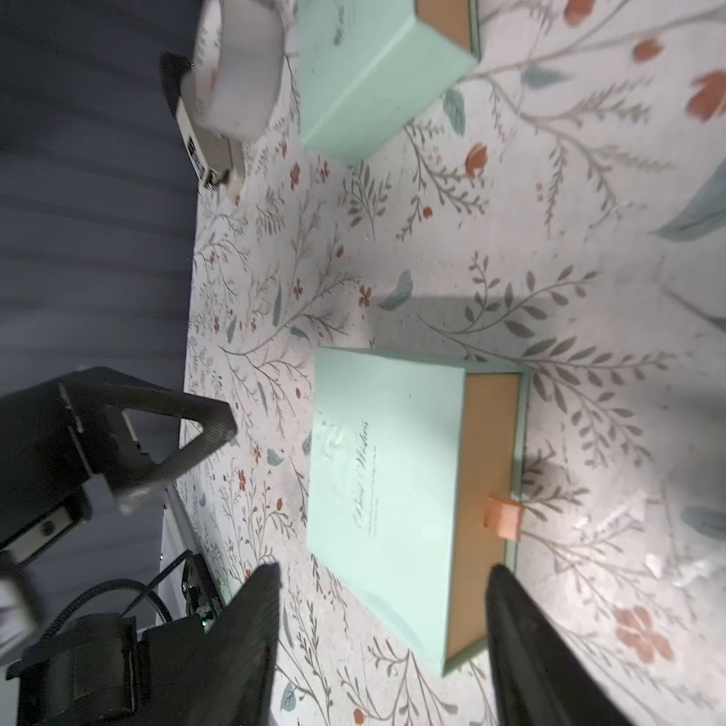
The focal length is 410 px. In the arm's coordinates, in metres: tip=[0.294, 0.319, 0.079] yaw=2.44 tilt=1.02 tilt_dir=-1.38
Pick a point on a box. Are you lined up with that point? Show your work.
Box: pixel (382, 478)
Spot straight below the gripper: (548, 532)
Gap right in the image ≈ -0.044 m
Gap up in the image ≈ 0.014 m
Image right, in the arm's axes = (cos(yaw), sin(yaw)) = (cos(2.44), sin(2.44)) = (-0.764, 0.645)
Image up, in the arm's axes = (-sin(yaw), cos(yaw)) = (-0.645, -0.764)
Move = gap right × image right + gap up × image up = -0.044 × (-0.764, 0.645) + 0.014 × (-0.645, -0.764) = (0.025, -0.039) m
New position = tip + move = (0.294, 0.319) + (0.025, -0.039) = (0.319, 0.280) m
Length of the move = √(0.025² + (-0.039)²) = 0.046 m
Lined up (within 0.02 m)? 0.046 ≥ 0.02, so no
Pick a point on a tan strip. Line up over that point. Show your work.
Tan strip: pixel (489, 451)
Spot straight below the gripper: (548, 532)
Gap right in the image ≈ -0.008 m
Gap up in the image ≈ 0.026 m
Image right, in the arm's axes = (cos(yaw), sin(yaw)) = (cos(2.44), sin(2.44)) = (-0.764, 0.645)
Image up, in the arm's axes = (-sin(yaw), cos(yaw)) = (-0.645, -0.764)
Move = gap right × image right + gap up × image up = -0.008 × (-0.764, 0.645) + 0.026 × (-0.645, -0.764) = (-0.011, -0.025) m
New position = tip + move = (0.294, 0.319) + (-0.011, -0.025) = (0.283, 0.294) m
Length of the move = √((-0.011)² + (-0.025)²) = 0.027 m
Lined up before the move (within 0.02 m)? 0.027 ≥ 0.02, so no
